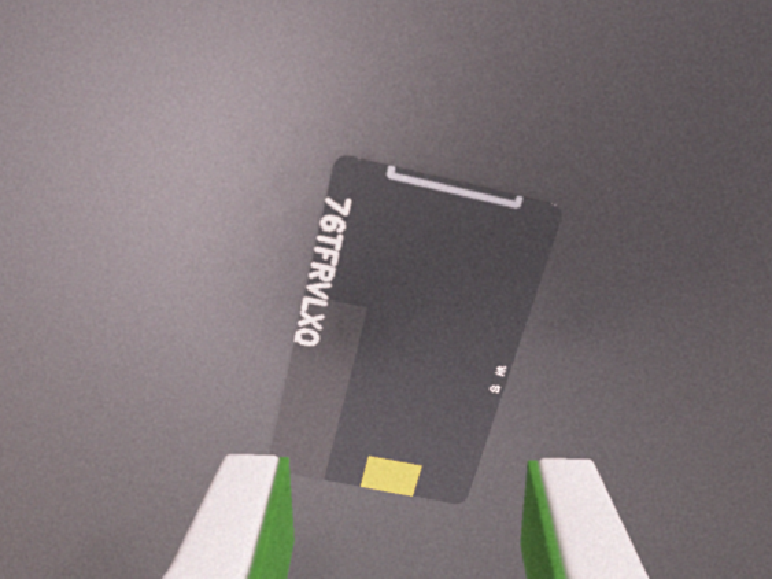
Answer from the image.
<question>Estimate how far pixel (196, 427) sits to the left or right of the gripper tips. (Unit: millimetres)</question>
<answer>Left by 54 millimetres</answer>
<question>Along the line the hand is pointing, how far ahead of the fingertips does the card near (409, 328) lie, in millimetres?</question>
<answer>52 millimetres</answer>
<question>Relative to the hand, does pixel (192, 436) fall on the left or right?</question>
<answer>Left</answer>
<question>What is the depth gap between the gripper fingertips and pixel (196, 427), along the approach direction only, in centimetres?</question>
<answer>5.0 centimetres</answer>
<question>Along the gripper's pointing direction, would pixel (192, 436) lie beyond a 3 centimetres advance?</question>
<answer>Yes</answer>
